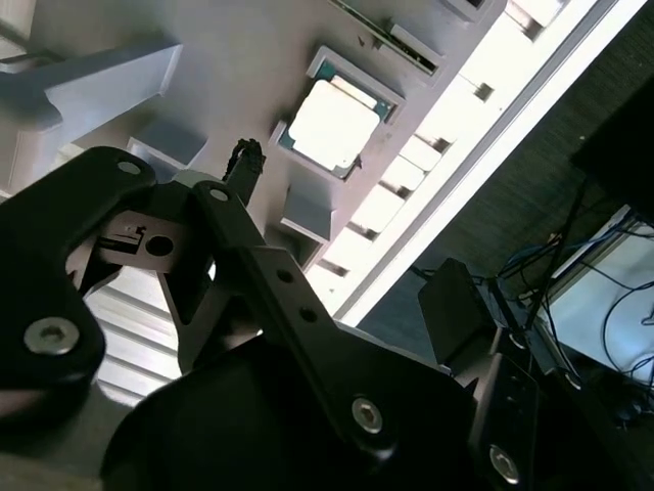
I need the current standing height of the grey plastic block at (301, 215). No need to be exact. I'd say 45 millimetres.
